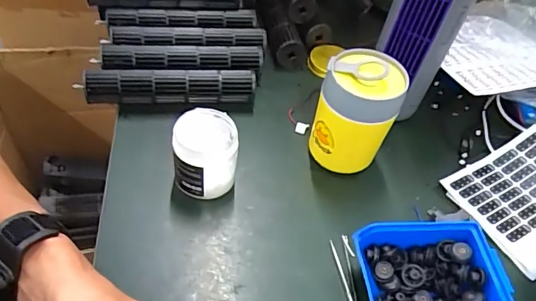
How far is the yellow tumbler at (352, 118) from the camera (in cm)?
54.9
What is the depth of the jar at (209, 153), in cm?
52.9
